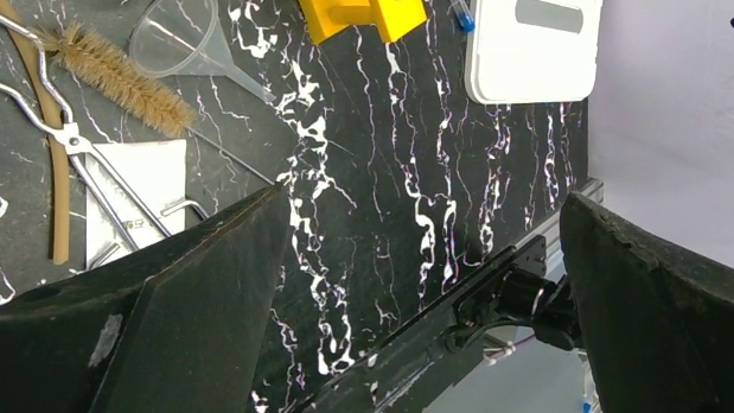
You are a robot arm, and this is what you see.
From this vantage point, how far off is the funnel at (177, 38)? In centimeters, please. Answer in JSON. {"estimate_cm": 32.8}
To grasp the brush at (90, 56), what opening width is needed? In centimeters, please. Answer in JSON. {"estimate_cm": 2.5}
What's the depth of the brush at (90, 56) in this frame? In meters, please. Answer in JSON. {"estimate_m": 0.281}
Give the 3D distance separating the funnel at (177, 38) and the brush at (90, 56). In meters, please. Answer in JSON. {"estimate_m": 0.057}
